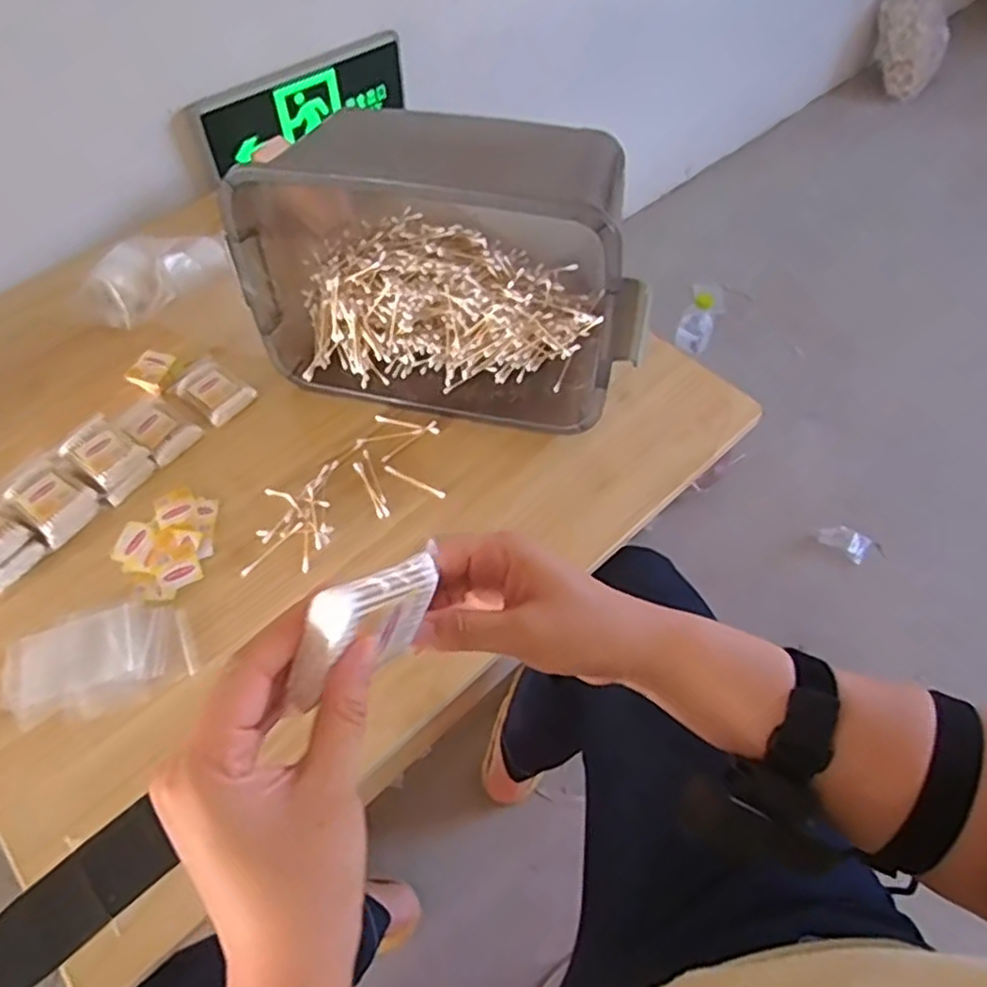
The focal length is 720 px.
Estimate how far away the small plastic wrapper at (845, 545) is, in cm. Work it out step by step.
Opposite edges: (820, 529), (867, 557)
True span ≈ 9.8 cm
Apparent span = √((867 − 820)² + (557 − 529)²) = 55 px
Depth = focal length × true span ÷ apparent span = 720 × 9.8 ÷ 55 = 128.3 cm
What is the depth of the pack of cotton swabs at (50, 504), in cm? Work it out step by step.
Opposite edges: (15, 472), (83, 529)
True span ≈ 8.7 cm
Apparent span = √((83 − 15)² + (529 − 472)²) = 89 px
Depth = focal length × true span ÷ apparent span = 720 × 8.7 ÷ 89 = 70.4 cm
